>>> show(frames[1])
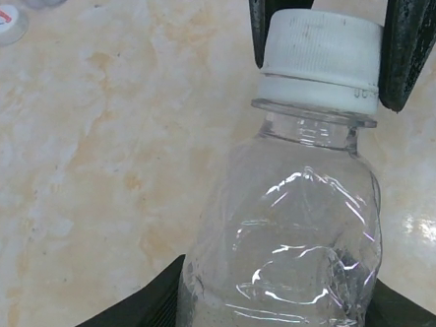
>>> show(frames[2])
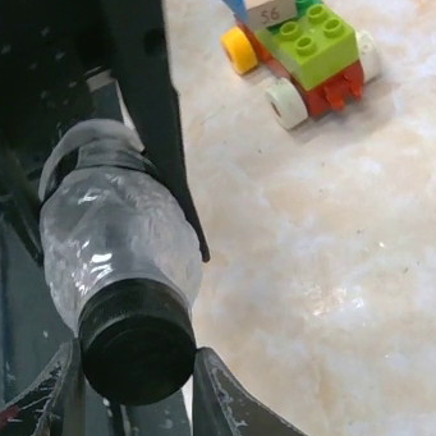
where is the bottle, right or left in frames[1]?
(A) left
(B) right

B

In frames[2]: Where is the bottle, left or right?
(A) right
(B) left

B

